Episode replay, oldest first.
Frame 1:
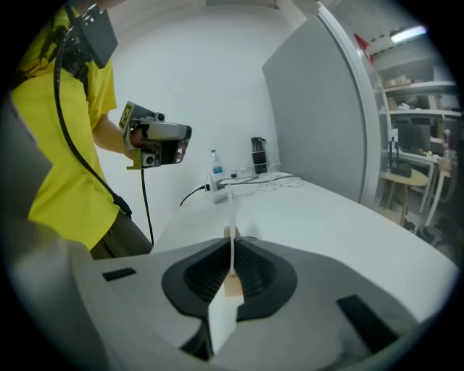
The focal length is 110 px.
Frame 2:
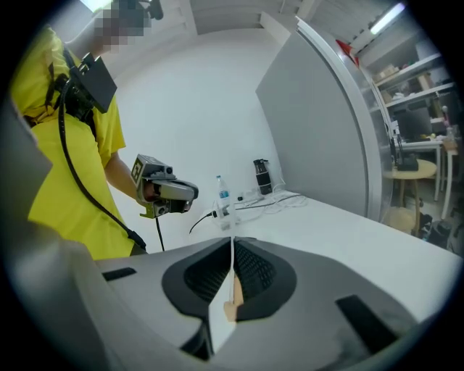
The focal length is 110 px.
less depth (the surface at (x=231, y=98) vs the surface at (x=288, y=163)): surface at (x=288, y=163)
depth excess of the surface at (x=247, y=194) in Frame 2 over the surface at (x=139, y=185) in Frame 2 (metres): 0.59
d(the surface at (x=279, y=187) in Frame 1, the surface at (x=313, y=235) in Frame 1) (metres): 0.29
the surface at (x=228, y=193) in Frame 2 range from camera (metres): 0.78
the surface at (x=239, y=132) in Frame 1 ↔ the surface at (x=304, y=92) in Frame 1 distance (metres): 0.46
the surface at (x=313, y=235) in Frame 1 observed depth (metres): 0.20
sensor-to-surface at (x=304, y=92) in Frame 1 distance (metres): 0.35
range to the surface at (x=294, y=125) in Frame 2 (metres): 0.46
